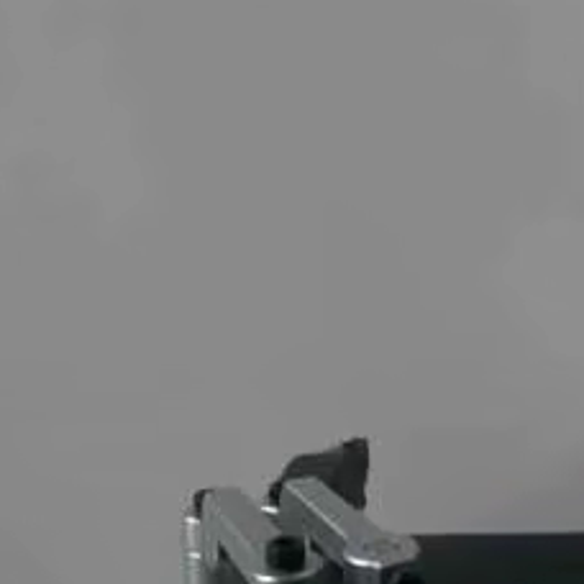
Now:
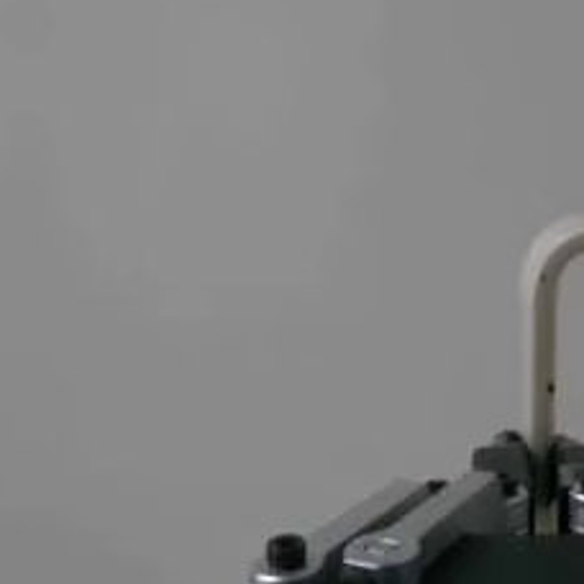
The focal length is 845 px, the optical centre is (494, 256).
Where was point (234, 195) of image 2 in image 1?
[6, 145]
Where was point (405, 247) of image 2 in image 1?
[157, 181]
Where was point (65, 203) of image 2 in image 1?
out of view
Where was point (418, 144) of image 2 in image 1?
[160, 91]
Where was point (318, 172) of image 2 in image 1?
[77, 121]
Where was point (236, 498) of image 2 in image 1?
[28, 421]
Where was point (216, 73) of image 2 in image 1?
out of view
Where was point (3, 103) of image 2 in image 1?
out of view
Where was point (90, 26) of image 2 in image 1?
out of view
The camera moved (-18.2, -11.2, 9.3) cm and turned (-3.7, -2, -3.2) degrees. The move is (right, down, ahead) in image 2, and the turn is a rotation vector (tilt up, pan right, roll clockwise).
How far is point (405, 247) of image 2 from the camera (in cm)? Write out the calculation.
In image 1: (157, 181)
Lens distortion: small
Without the rotation = (157, 181) rotated by (3.7, 2, 3.2) degrees = (194, 109)
Shift in x = 194 - 405 = -211 px
Pixels from centre = 194 - 494 = -300 px
Depth = (focal length * move right - pixels from centre * move ahead) / shift = (845 * (-18.2) - (-300) * 9.3) / (-211) = (-15379 - (-2790)) / (-211) = -12589 / (-211) = 59.7 cm
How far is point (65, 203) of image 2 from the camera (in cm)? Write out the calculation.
In image 1: out of view, so can't triangulate
Estimated depth ~ 59.2 cm
